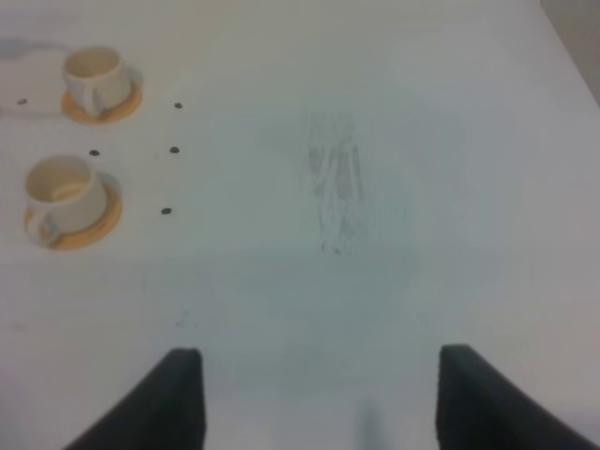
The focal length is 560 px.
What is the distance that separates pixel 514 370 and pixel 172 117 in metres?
0.364

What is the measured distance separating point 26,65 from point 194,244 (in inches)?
12.01

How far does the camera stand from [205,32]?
625 mm

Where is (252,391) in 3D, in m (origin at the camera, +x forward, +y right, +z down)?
(0.364, -0.029, 0.104)

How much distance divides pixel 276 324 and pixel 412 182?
0.177 metres

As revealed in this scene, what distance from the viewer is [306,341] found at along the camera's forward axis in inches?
15.19

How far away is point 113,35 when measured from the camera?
62.1cm

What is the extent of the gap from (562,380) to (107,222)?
1.308ft

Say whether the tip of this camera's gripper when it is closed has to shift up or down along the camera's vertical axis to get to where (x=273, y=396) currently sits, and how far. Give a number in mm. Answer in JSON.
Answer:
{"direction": "down", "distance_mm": 76}

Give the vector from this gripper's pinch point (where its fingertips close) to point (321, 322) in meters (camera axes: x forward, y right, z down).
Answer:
(0.275, 0.012, 0.035)

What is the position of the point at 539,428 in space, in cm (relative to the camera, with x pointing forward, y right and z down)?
(9.5, 4.0, 3.3)

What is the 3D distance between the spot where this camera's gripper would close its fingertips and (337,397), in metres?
0.253

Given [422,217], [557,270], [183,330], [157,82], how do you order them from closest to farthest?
[183,330], [557,270], [422,217], [157,82]

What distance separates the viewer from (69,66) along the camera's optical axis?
517 millimetres

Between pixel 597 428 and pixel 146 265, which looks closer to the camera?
pixel 597 428

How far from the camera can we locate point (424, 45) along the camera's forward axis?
0.607m

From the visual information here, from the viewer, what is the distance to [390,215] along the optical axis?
457mm

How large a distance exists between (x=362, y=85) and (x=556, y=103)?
18.5 cm

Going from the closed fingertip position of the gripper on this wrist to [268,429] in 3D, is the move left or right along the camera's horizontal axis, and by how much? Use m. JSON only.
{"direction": "left", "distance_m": 0.023}

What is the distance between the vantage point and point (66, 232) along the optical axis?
428 mm

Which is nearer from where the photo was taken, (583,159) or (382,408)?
(382,408)

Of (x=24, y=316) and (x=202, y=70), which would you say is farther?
(x=202, y=70)

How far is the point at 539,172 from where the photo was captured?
0.487 meters

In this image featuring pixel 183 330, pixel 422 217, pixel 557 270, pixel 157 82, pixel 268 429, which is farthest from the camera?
pixel 157 82

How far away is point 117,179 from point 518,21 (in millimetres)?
468

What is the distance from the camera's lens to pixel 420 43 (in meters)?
0.610

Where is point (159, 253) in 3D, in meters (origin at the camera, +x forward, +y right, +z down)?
(0.434, -0.106, 0.019)
